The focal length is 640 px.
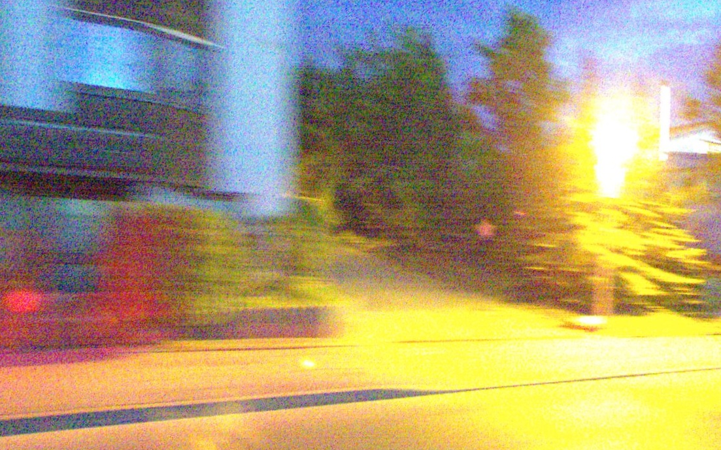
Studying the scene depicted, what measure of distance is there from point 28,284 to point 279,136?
17.6 ft

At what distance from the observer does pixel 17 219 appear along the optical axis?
36.7 ft

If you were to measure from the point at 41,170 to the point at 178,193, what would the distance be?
2520 millimetres

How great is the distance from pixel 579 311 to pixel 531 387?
640 cm

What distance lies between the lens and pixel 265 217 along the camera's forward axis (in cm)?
1158

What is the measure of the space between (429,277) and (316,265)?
8.49 m

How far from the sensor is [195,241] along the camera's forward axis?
925cm

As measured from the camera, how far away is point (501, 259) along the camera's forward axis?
1772 centimetres

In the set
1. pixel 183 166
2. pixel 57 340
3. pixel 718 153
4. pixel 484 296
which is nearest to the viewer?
pixel 57 340

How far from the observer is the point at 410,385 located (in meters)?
8.09

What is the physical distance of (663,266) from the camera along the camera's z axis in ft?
55.7

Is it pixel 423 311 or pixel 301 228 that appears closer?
pixel 301 228

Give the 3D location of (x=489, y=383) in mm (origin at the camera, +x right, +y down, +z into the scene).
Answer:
(1777, 2087, 8594)

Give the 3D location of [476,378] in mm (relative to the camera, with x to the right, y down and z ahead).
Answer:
(1644, 2084, 8859)

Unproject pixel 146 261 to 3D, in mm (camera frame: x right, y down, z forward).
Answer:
(-2863, 493, 8994)

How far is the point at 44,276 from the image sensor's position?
1126 centimetres

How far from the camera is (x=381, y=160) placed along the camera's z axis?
81.8 ft

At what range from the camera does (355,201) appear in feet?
85.0

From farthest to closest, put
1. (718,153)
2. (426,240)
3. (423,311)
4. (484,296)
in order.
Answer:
(426,240)
(718,153)
(484,296)
(423,311)

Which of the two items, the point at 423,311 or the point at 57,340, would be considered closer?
the point at 57,340

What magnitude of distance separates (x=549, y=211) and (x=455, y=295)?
11.8ft

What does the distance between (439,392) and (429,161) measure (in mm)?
14691

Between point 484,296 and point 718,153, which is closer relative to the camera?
point 484,296
